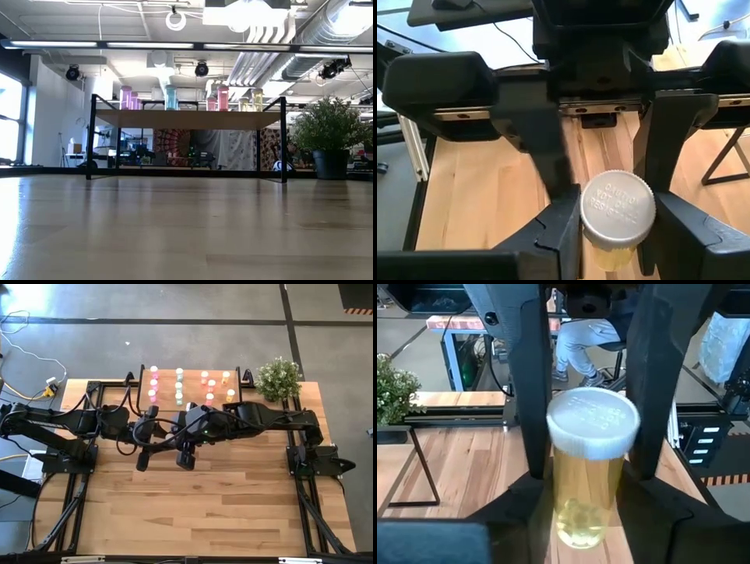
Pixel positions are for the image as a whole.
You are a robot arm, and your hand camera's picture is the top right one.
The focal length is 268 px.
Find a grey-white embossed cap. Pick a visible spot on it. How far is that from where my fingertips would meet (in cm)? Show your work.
Where the fingertips would meet: at (616, 193), depth ~ 10.9 cm
Grey-white embossed cap: at (616, 216), depth ~ 8.7 cm
Ahead = object depth - fingertip depth = 8.7 - 10.9 = -2.2 cm
Right of the fingertips ~ -0.2 cm
Down from the fingertips ~ 0.3 cm
Distance = sqrt(ahead**2 + right**2 + down**2) = sqrt((-2.2)**2 + (-0.2)**2 + 0.3**2) = 2.2 cm
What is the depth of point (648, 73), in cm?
13.2
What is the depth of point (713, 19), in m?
2.174
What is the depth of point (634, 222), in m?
0.086
